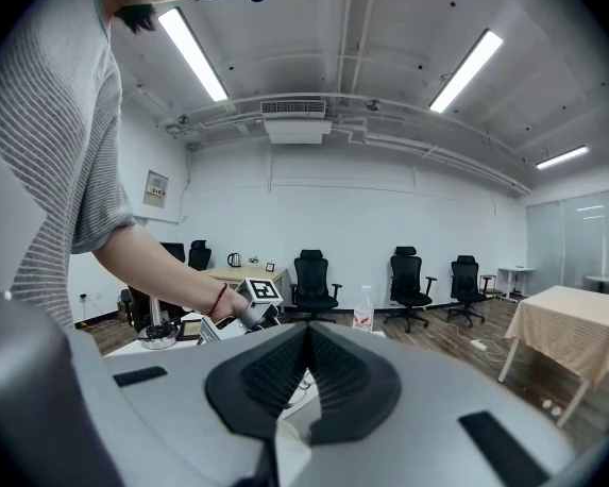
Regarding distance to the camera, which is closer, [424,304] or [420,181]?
[424,304]

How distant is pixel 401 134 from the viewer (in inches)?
85.83

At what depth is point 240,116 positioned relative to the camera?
1986mm

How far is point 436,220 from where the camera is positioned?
2.36 meters

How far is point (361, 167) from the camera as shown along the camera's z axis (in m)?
2.46

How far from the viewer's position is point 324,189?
98.17 inches

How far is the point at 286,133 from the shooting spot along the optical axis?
6.967 feet

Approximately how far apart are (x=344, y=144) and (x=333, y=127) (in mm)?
591

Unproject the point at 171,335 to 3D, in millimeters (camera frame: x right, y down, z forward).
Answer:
(-452, 312, 409)

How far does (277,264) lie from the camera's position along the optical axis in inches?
98.44

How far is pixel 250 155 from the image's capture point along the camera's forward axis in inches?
101.41

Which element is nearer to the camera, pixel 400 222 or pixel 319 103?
pixel 319 103

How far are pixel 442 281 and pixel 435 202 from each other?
4.744 ft

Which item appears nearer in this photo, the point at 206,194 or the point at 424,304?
the point at 424,304

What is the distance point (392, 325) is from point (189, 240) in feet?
11.92

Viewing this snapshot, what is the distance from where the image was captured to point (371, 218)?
2.44 metres

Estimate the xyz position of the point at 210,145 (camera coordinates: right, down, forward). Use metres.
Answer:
(-1.814, -1.899, 2.561)

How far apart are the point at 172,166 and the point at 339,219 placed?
310.5cm

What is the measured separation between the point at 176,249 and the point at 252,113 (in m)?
2.23

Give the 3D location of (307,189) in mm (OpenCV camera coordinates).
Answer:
(50, -869, 2509)

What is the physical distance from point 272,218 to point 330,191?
1.02m
